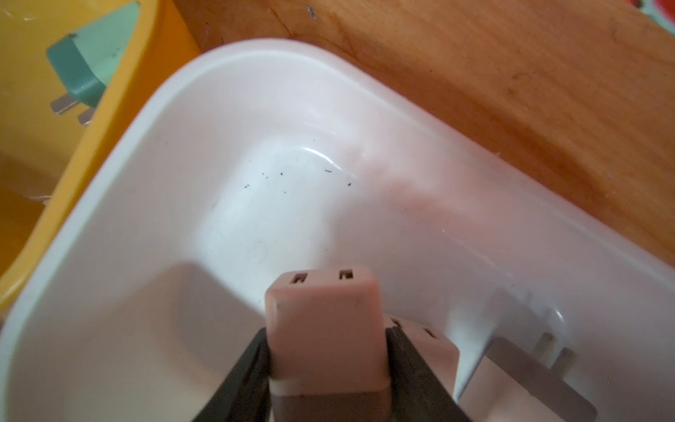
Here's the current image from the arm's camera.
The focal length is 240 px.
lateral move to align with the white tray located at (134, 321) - 0.09m left
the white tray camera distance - 0.11m
